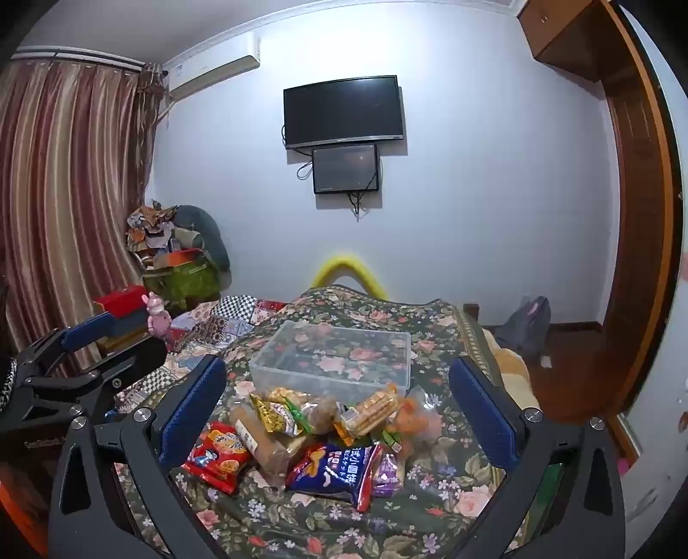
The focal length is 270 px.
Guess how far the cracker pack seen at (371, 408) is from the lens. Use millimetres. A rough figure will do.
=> The estimated depth of the cracker pack seen at (371, 408) from the camera is 308 mm.
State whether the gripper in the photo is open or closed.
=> Open
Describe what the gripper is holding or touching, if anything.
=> The gripper doesn't appear to be holding anything.
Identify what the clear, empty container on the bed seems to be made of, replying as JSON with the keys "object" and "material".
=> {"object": "clear container", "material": "plastic"}
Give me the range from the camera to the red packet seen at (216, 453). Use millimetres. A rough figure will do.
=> The red packet seen at (216, 453) is at a depth of 276 mm.
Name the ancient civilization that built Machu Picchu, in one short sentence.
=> Machu Picchu was built by the Inca civilization.
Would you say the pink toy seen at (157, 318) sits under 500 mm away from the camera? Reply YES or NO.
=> NO
